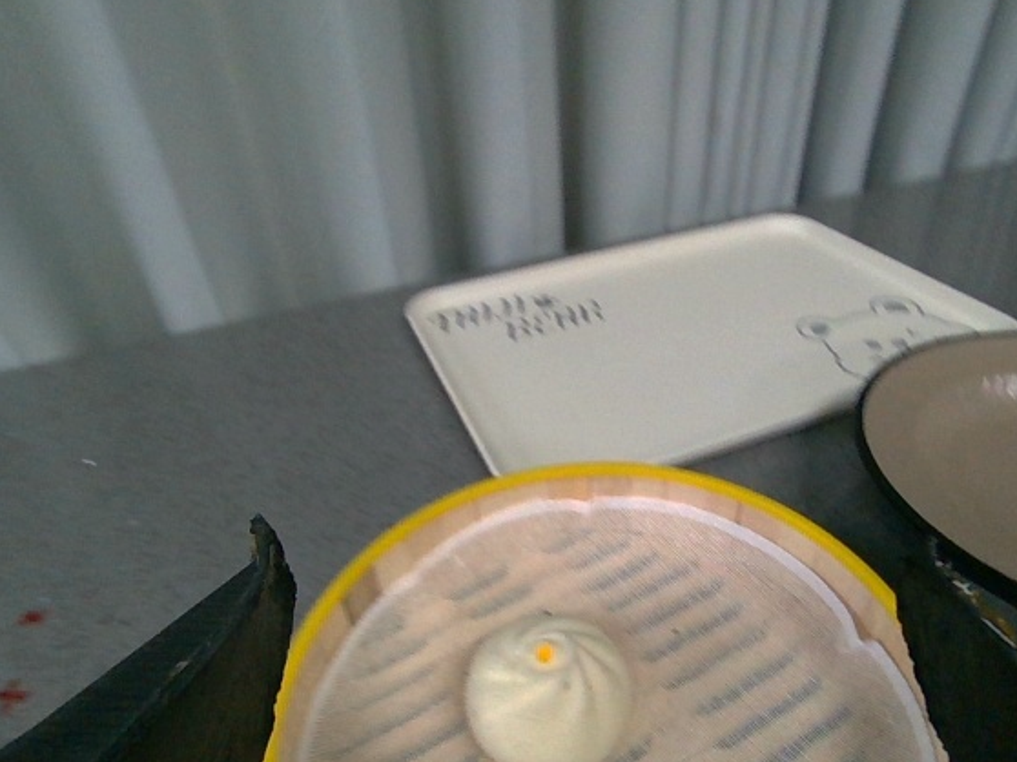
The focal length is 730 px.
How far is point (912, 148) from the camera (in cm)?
76.2
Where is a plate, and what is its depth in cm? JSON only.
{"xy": [981, 425], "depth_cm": 38.8}
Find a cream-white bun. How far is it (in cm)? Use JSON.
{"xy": [547, 688], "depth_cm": 23.7}
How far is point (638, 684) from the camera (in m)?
0.272
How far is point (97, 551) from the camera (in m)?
0.395
